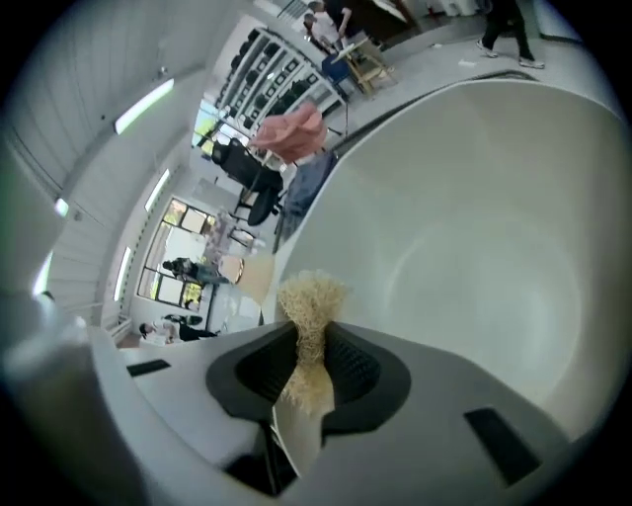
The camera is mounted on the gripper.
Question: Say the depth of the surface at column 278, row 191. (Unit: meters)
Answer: 1.39

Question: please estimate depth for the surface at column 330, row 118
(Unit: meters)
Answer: 2.18

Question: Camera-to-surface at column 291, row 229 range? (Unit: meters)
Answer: 0.38

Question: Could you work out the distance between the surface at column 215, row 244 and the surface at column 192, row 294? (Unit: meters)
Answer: 3.89

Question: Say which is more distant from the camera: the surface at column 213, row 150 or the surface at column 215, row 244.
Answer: surface at column 215, row 244

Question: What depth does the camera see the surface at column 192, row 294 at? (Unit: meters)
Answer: 4.33

